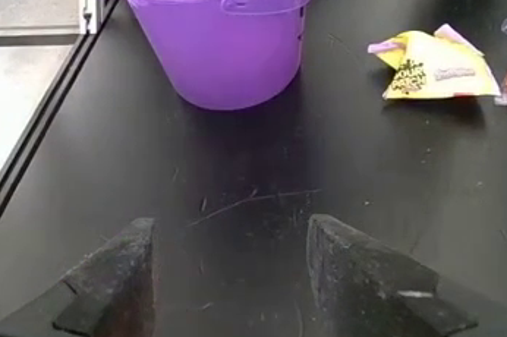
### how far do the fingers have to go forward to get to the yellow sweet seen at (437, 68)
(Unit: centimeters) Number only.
23.2

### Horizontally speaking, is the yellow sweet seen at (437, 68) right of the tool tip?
Yes

